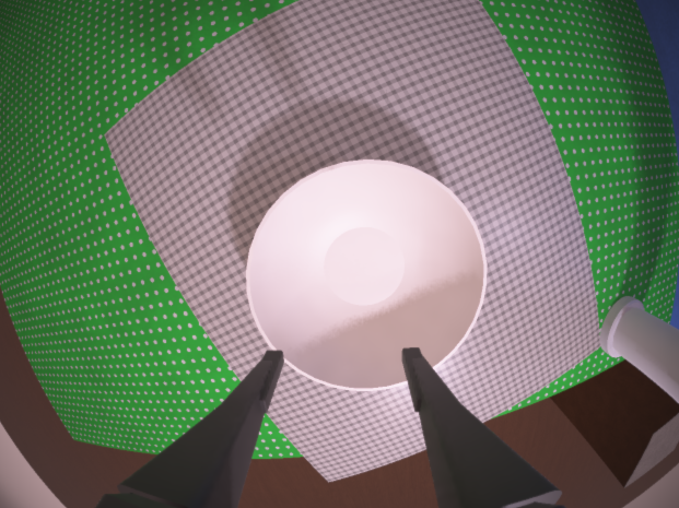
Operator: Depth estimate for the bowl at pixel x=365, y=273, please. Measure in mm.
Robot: It's 299 mm away.
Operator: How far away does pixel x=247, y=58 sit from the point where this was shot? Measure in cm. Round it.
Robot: Looks like 26 cm.
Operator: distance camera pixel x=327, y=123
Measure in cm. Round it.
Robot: I'd say 27 cm.
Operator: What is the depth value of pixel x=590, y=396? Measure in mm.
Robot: 982 mm or so.
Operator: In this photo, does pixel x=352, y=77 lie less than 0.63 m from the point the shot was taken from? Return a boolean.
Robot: true
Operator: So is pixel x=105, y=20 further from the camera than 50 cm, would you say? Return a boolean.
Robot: false
